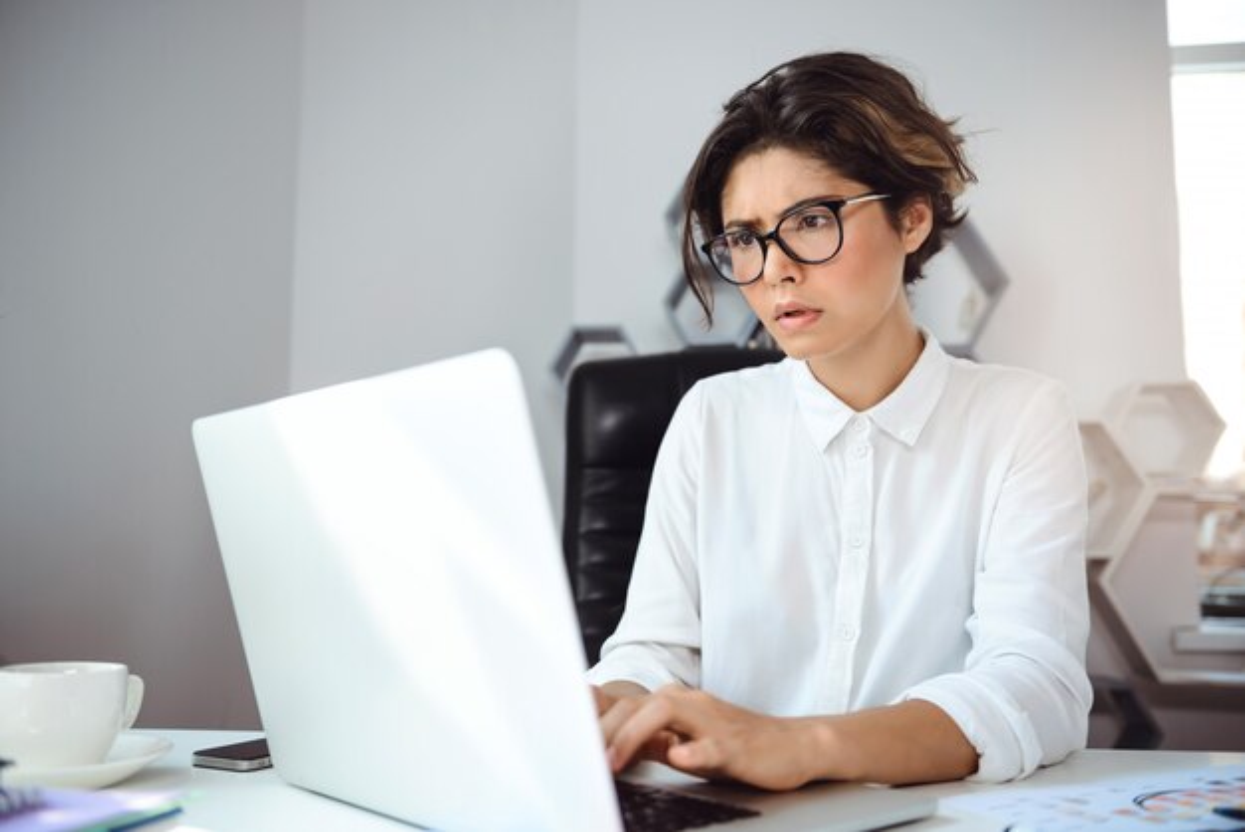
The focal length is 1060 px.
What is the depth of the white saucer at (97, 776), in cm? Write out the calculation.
Opposite edges: (20, 785), (172, 742)
Real size parallel to the image plane ≈ 11.2 cm
Size in pixels = √((172 − 20)² + (785 − 742)²) = 158 px
Distance from the camera = focal length × real size ÷ size in pixels = 1060 × 11.2 ÷ 158 = 75.1 cm
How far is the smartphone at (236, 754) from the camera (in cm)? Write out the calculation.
Opposite edges: (192, 765), (269, 750)
Real size parallel to the image plane ≈ 6.3 cm
Size in pixels = √((269 − 192)² + (765 − 750)²) = 78 px
Distance from the camera = focal length × real size ÷ size in pixels = 1060 × 6.3 ÷ 78 = 85.6 cm
